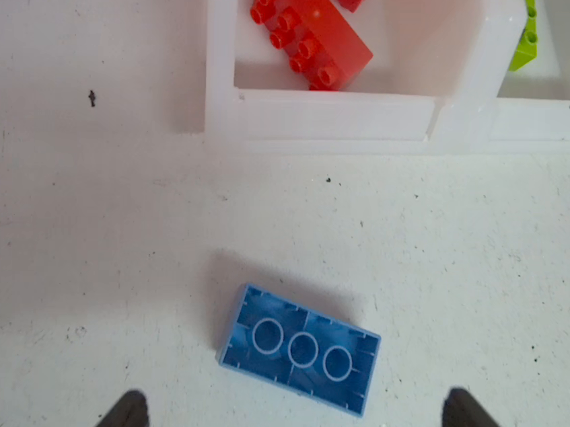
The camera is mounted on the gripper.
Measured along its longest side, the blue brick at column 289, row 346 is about 63 mm.
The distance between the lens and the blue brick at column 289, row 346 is 188 mm.
